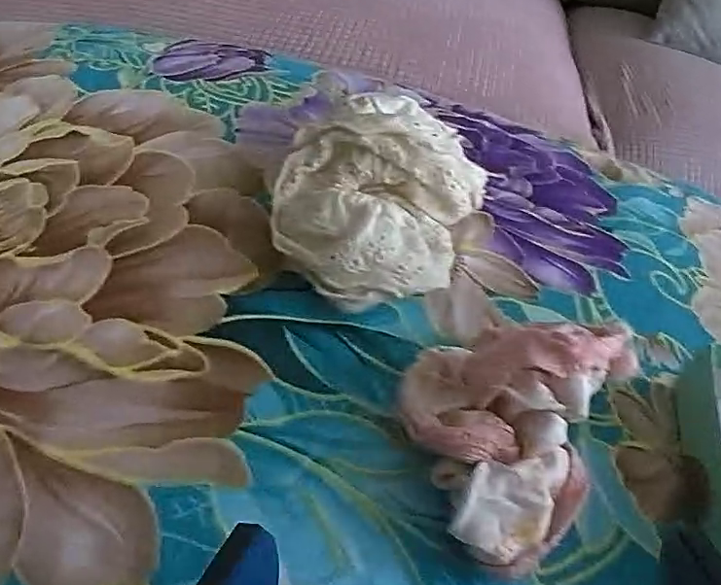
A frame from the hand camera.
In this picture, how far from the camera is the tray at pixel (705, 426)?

That's 0.18 m.

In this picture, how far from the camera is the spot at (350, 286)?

That's 0.21 m.

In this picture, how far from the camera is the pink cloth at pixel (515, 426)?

That's 0.16 m.

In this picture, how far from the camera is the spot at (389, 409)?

That's 0.19 m.

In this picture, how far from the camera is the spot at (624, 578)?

That's 0.16 m.

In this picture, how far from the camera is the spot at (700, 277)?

That's 0.28 m.

